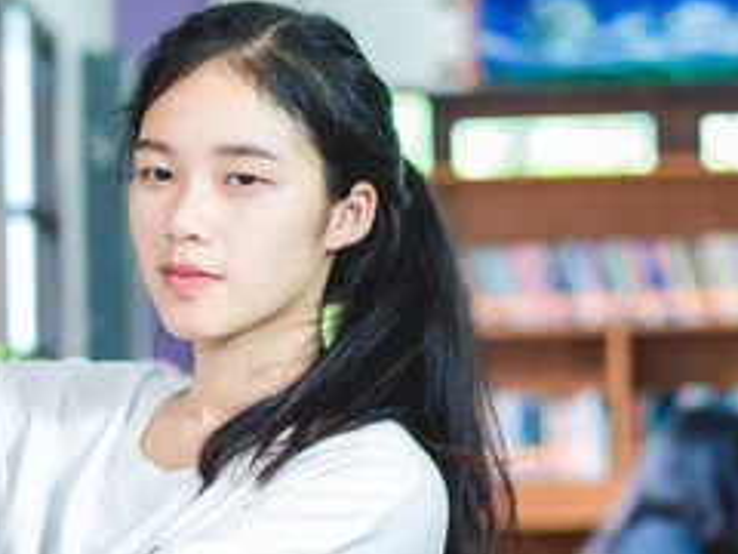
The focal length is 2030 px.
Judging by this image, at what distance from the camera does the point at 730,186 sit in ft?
22.5

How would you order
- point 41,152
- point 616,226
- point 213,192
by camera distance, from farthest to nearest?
point 616,226
point 41,152
point 213,192

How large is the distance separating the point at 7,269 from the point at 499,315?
1977 millimetres

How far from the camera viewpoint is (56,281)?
6.07 m

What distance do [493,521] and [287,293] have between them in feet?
0.98

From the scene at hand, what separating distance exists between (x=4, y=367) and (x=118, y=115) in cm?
27

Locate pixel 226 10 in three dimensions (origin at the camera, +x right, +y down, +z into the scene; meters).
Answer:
(-0.11, -0.21, 1.57)

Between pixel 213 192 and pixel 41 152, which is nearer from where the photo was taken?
pixel 213 192

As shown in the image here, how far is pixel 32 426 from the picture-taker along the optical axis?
164cm

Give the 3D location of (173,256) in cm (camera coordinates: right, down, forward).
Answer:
(-14, -1, 149)

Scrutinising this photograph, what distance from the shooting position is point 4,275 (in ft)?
16.8

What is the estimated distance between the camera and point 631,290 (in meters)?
6.65

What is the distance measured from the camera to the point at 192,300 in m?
1.49

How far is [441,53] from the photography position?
7.38 m

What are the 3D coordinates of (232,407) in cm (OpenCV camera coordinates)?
(-11, 10, 157)

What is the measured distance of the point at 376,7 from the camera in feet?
24.4

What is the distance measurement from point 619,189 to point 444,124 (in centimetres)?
63

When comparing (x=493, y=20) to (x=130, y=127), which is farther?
(x=493, y=20)

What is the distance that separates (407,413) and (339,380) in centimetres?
7

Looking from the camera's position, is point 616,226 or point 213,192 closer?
point 213,192

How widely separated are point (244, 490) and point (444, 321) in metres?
0.25

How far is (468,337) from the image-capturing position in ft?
5.45

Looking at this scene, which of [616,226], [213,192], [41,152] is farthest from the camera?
[616,226]
